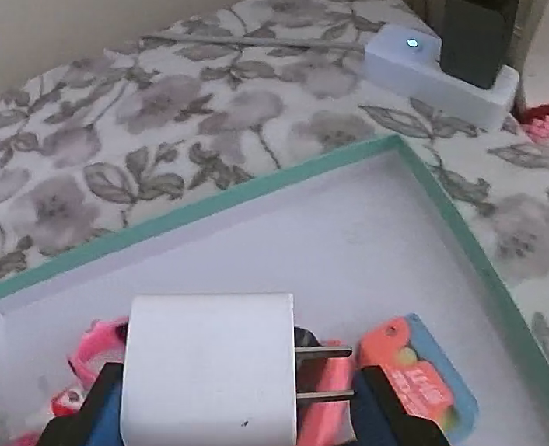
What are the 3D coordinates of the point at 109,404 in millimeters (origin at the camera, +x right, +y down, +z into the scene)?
(-36, 40, 96)

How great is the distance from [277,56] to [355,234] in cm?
19.2

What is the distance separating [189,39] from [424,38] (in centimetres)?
21.7

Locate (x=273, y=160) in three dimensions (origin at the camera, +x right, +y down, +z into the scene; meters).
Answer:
(-0.001, -0.043, 0.326)

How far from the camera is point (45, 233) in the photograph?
1.052ft

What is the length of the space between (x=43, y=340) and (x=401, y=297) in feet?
0.715

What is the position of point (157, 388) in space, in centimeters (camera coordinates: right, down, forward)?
(-2.7, 3.9, 10.5)

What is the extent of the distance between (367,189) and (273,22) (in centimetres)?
21.9

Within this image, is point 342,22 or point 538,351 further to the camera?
point 342,22

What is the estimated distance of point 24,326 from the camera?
0.277 meters

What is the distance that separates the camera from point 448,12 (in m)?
0.271

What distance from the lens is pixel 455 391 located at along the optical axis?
203 mm

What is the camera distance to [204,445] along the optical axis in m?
0.101

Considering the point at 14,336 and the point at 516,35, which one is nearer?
the point at 14,336

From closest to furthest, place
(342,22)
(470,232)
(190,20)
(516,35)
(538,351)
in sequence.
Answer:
(538,351) < (470,232) < (516,35) < (342,22) < (190,20)

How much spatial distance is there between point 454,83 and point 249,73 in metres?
0.167

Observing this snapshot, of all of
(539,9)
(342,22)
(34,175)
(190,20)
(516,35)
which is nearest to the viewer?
(539,9)

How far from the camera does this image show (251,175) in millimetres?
322

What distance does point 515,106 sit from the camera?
1.111 ft

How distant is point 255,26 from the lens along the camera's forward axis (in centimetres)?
42.8

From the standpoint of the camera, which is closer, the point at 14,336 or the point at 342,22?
the point at 14,336

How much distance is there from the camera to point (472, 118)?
31.9cm

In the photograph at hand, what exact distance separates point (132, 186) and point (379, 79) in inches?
7.93
